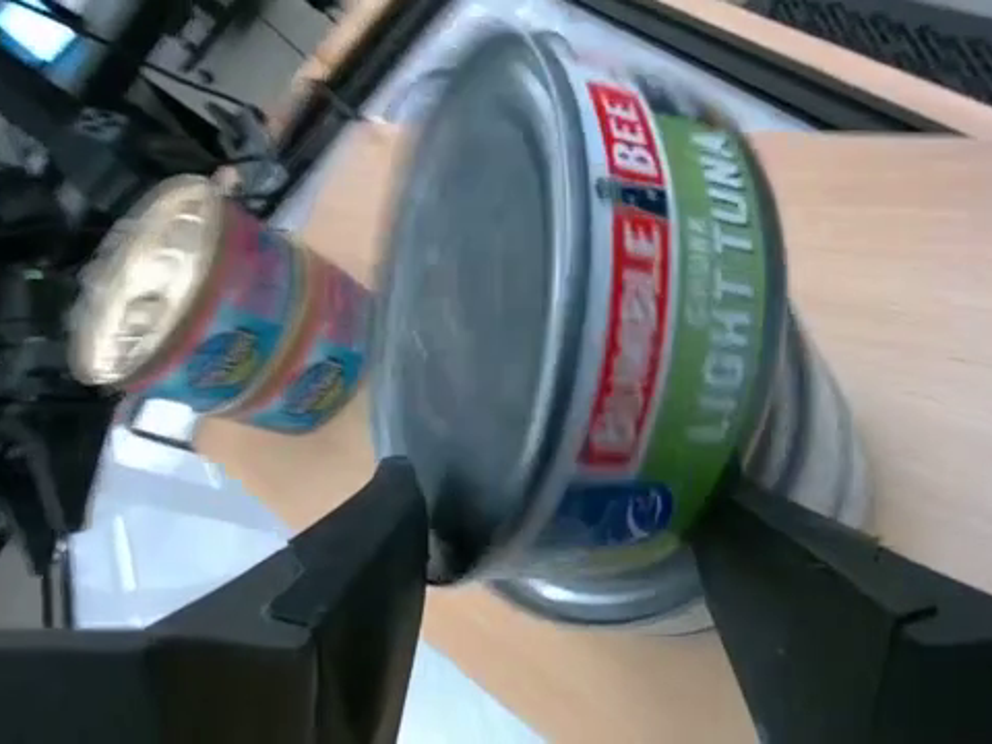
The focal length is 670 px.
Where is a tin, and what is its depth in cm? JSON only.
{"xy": [602, 379], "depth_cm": 8.3}
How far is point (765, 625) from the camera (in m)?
0.08
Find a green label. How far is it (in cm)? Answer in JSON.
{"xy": [711, 379], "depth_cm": 8.8}
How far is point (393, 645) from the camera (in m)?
0.09
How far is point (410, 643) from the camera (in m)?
0.09
